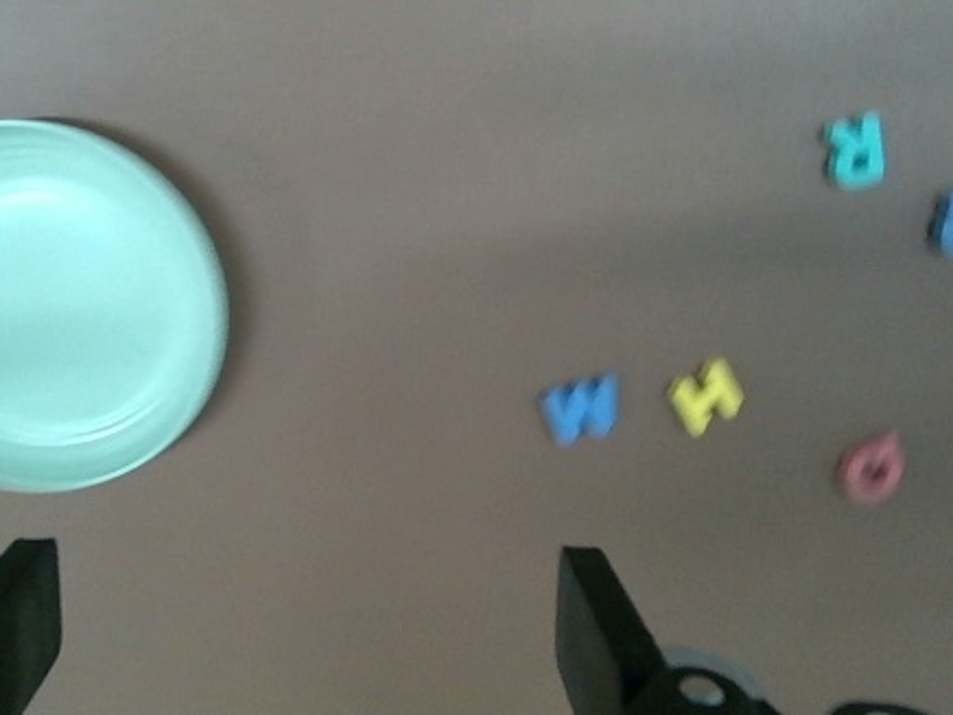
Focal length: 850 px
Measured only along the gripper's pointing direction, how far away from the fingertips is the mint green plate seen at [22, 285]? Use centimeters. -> 28.9
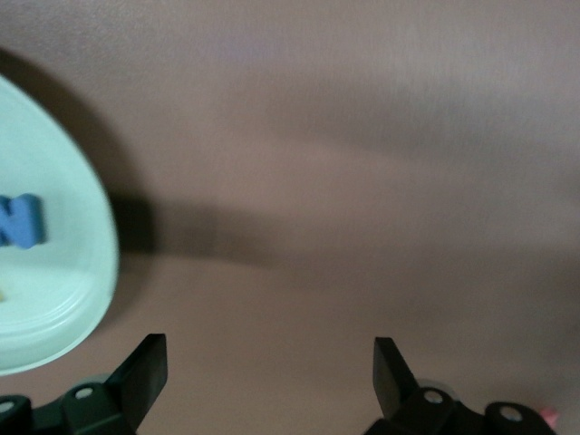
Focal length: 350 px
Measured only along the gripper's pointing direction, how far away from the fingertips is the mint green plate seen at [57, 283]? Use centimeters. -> 5.4
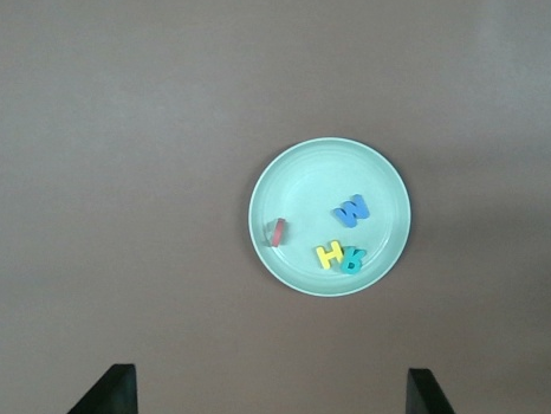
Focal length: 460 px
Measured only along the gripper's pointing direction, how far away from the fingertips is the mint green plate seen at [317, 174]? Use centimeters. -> 42.3
